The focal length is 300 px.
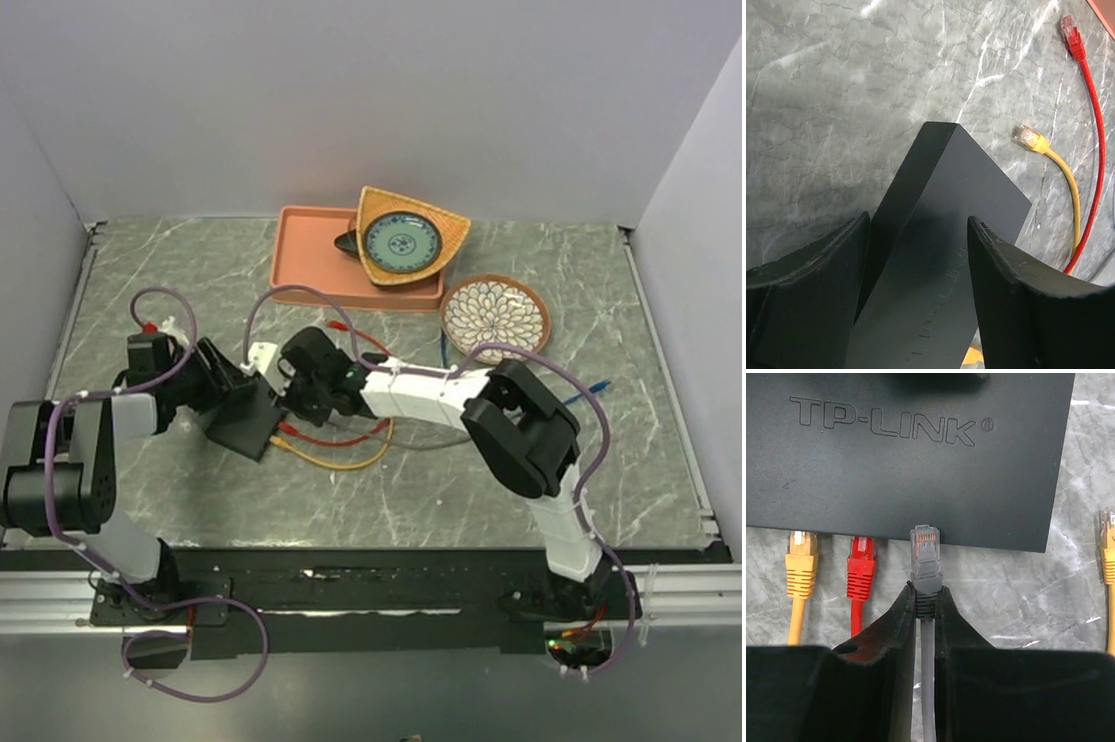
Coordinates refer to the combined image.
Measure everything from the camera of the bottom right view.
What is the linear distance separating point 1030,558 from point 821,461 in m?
0.117

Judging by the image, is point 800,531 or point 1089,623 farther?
point 1089,623

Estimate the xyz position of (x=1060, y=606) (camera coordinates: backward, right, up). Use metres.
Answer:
(-0.176, 0.077, -0.029)

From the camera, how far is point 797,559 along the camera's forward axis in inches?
5.63

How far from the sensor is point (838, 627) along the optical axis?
0.169 meters

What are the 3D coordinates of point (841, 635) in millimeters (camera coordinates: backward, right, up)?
(-170, -49, -43)

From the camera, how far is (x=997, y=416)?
129mm

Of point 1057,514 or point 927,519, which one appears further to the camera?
point 1057,514

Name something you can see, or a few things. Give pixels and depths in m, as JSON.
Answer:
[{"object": "red plug", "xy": [861, 566], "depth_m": 0.150}, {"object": "yellow plug", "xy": [800, 561], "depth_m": 0.143}, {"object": "grey plug", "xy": [925, 558], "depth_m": 0.131}]

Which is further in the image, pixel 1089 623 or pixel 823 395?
pixel 1089 623

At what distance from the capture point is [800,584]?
0.147 m

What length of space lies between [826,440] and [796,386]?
23 millimetres

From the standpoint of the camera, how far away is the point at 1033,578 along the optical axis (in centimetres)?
17.2

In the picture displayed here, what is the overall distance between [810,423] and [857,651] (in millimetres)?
98

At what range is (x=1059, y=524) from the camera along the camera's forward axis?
0.167m

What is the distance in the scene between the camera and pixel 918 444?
12.9 cm

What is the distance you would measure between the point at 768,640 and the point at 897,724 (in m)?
0.125

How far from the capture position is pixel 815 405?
0.403 feet
